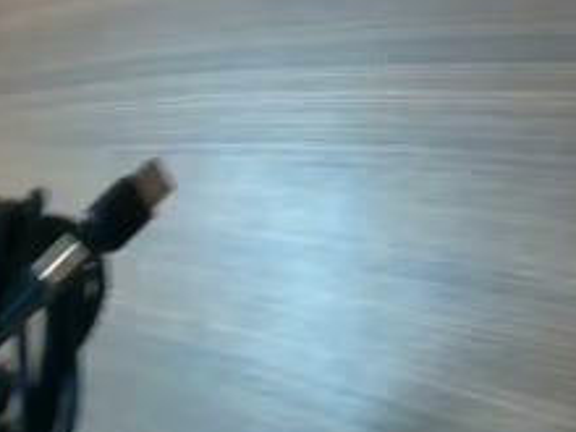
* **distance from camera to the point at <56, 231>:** 22.5 cm
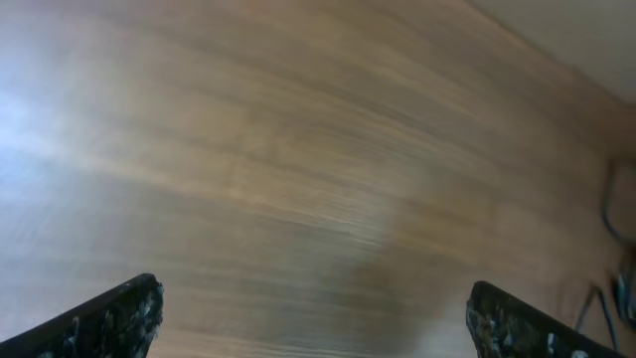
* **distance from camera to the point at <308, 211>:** 35.0 cm
